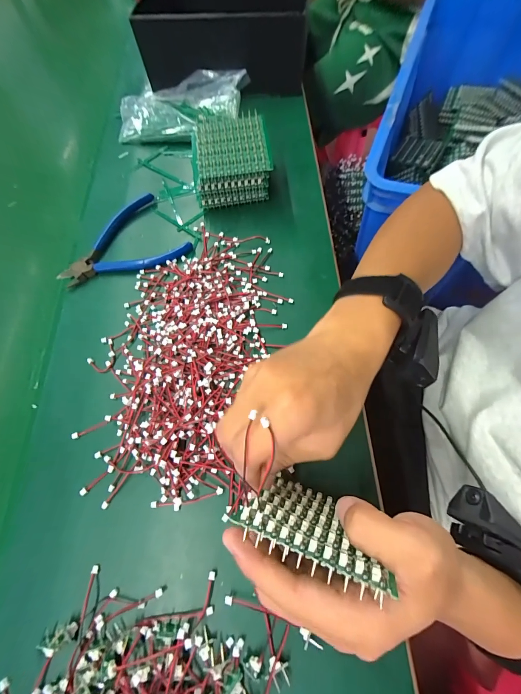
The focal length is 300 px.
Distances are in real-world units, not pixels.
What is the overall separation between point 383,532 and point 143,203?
1.346 ft

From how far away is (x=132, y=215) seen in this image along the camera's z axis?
37.4cm

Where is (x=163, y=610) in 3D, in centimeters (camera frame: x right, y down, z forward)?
(-6.9, 19.0, 21.4)

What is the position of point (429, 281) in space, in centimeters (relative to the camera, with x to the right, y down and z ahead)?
(15.2, -5.9, 26.8)

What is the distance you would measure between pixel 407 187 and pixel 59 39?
1381mm

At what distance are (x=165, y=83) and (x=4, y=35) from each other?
105.6cm

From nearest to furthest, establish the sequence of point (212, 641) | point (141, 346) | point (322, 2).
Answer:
1. point (212, 641)
2. point (141, 346)
3. point (322, 2)

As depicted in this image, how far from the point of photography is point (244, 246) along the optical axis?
336mm

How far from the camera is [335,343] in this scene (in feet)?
0.66

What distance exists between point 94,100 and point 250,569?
5.494ft

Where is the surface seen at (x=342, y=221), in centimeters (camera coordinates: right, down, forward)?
(19.2, -29.3, 69.6)

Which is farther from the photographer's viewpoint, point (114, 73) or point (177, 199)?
point (114, 73)

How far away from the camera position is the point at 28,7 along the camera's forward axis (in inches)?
37.09

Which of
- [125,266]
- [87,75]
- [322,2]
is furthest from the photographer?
[87,75]

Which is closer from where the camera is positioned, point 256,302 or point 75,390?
point 256,302

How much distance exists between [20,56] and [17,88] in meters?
0.11

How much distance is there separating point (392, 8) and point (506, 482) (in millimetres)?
1143

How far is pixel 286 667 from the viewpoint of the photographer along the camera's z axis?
0.631 ft

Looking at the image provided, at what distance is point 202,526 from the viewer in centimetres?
23.5

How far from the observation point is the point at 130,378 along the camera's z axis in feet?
0.93

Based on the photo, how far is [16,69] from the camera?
3.572 ft

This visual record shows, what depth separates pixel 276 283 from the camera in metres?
0.32
